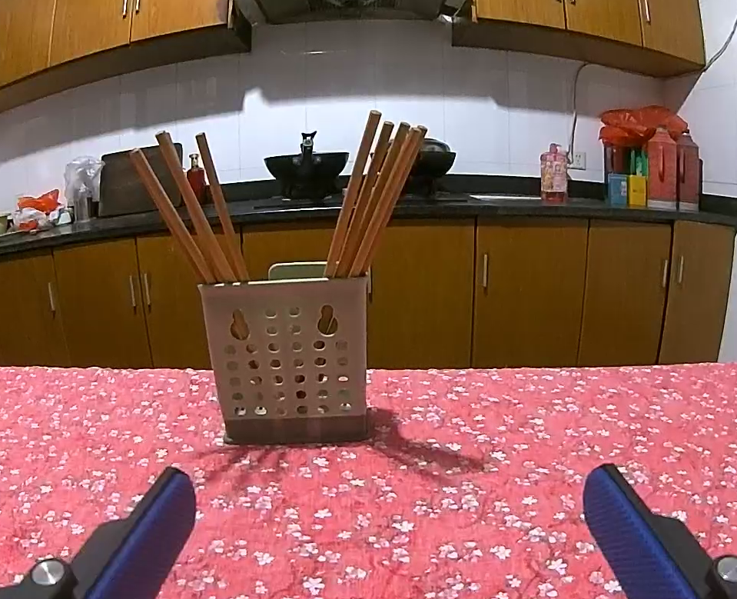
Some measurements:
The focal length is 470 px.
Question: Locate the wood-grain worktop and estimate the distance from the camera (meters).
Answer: no wood-grain worktop in this image

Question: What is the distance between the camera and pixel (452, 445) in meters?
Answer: about 0.384 m

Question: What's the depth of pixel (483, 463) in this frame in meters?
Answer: about 0.354 m

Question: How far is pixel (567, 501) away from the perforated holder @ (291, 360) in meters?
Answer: about 0.238 m

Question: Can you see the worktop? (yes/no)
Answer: yes

